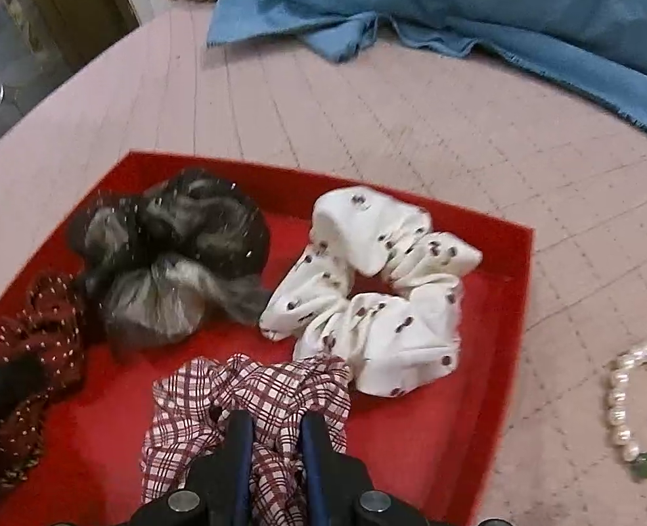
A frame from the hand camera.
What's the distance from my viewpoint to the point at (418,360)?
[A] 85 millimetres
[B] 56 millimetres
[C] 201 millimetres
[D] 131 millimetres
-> [D] 131 millimetres
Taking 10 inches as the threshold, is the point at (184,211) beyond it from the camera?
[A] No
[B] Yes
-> [A] No
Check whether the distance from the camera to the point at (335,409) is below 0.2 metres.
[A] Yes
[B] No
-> [A] Yes
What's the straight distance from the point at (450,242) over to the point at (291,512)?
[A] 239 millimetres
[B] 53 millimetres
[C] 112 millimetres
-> [C] 112 millimetres
